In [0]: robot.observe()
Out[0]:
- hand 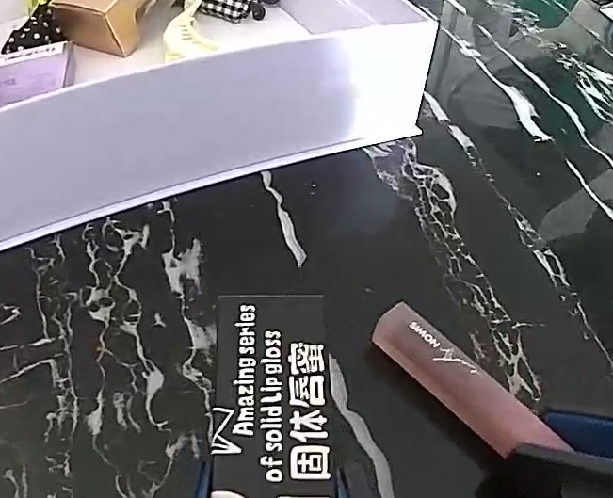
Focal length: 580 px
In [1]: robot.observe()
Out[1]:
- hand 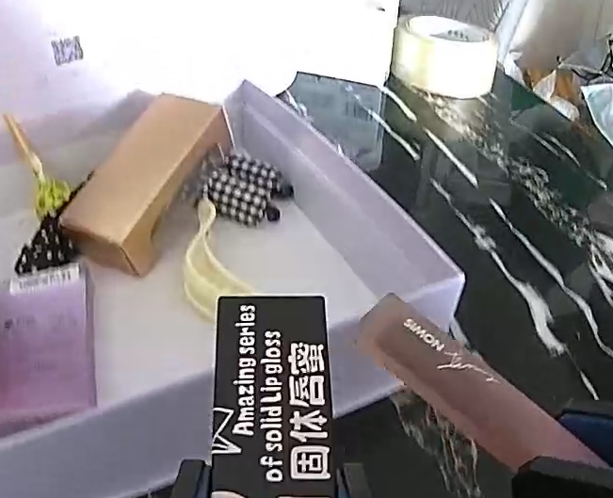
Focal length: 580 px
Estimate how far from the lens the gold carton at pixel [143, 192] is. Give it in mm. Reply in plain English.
The depth at the gold carton at pixel [143, 192] is 284 millimetres.

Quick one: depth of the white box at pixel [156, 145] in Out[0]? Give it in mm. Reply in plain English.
From the look of it, the white box at pixel [156, 145] in Out[0] is 205 millimetres from the camera.

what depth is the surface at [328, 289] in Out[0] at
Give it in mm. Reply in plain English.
The surface at [328, 289] in Out[0] appears at a camera distance of 199 millimetres.

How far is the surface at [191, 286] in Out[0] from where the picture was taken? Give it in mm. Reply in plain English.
The estimated depth of the surface at [191, 286] in Out[0] from the camera is 194 millimetres.

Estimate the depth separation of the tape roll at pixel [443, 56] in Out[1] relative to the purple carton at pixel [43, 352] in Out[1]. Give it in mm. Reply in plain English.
Compared with the purple carton at pixel [43, 352] in Out[1], the tape roll at pixel [443, 56] in Out[1] is farther from the lens by 256 millimetres.

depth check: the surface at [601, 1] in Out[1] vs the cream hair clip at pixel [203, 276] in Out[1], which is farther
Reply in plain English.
Of the surface at [601, 1] in Out[1] and the cream hair clip at pixel [203, 276] in Out[1], the one with the larger depth is the surface at [601, 1] in Out[1].

